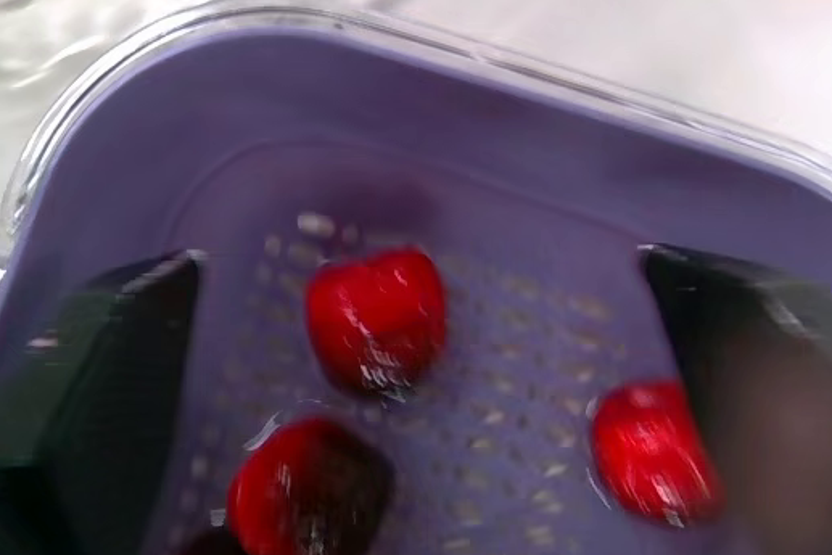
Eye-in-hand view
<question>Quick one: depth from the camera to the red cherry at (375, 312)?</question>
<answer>Looking through the camera, the red cherry at (375, 312) is about 5.4 inches away.</answer>
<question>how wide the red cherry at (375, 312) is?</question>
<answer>To grasp the red cherry at (375, 312), the gripper must open about 1.2 inches.</answer>
